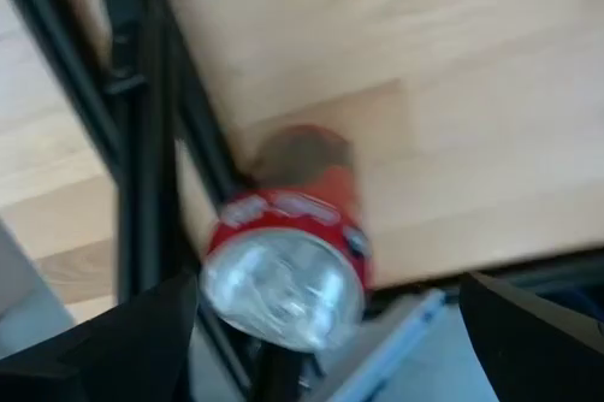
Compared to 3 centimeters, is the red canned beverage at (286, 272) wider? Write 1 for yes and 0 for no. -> 1
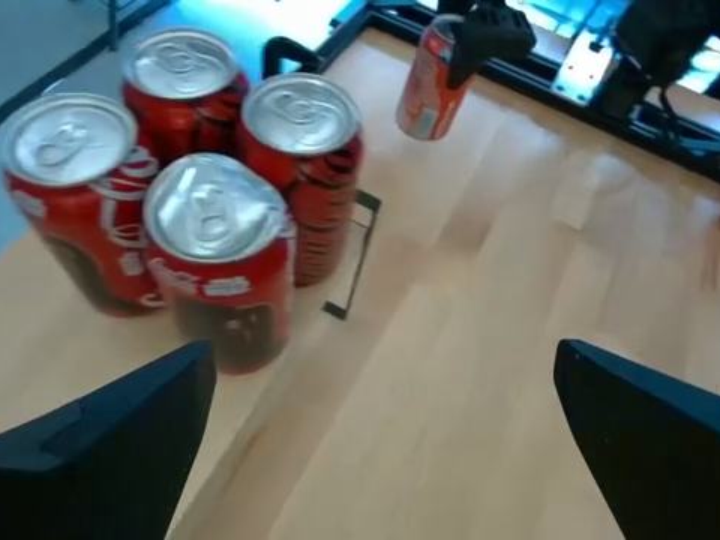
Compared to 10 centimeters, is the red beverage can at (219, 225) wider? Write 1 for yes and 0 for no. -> 0
